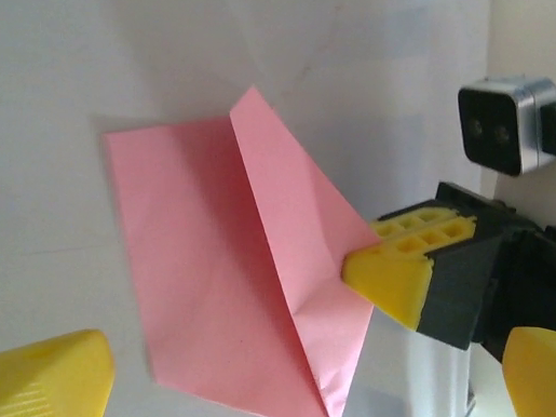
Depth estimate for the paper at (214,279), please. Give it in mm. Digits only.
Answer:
197
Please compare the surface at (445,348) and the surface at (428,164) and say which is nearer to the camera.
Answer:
surface at (428,164)
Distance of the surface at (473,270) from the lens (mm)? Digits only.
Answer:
181
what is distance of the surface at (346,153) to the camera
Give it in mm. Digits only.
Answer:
290
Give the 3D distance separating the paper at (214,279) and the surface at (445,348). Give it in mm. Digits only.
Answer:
442
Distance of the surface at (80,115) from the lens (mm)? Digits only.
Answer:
142
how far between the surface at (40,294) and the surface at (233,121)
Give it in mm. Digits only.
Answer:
82
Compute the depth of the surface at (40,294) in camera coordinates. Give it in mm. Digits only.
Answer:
137
